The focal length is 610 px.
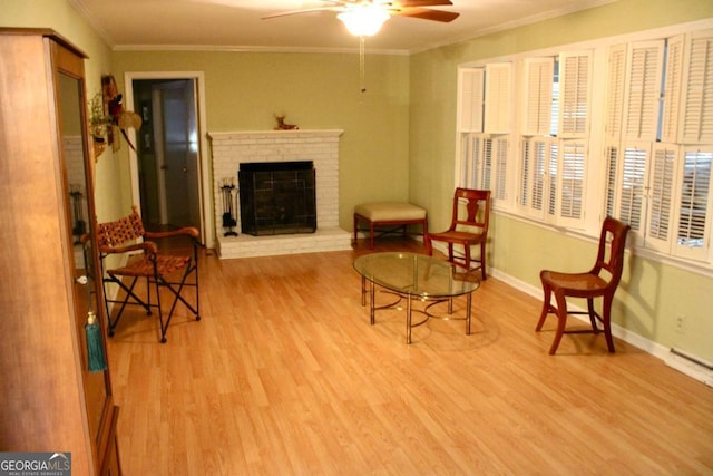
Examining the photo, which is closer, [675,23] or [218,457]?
[218,457]

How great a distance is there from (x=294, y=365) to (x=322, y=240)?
327 centimetres

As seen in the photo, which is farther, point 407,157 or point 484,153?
point 407,157

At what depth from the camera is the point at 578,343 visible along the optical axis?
4266 millimetres

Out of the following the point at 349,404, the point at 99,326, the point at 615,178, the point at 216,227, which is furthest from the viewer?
the point at 216,227

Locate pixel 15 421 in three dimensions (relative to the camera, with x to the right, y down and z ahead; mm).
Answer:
(-1051, 566, 1865)

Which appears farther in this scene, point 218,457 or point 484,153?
point 484,153

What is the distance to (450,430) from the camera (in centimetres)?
313

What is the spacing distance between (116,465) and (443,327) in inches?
106

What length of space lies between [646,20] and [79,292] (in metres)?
3.79

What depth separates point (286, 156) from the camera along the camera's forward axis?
24.1 ft

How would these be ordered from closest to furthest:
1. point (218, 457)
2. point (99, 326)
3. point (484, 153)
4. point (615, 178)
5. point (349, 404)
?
point (99, 326)
point (218, 457)
point (349, 404)
point (615, 178)
point (484, 153)

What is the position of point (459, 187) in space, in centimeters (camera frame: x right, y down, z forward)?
(107, -52, 630)

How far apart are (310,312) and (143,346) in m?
1.33

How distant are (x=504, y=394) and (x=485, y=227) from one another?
251 centimetres

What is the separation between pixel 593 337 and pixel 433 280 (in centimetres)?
121

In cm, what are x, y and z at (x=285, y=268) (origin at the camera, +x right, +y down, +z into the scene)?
(-75, 32, 640)

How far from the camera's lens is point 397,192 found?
7930mm

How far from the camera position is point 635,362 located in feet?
13.0

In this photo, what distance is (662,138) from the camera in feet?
12.7

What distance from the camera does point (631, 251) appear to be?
419 cm

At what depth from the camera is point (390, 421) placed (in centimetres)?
323

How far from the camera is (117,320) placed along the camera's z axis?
462cm
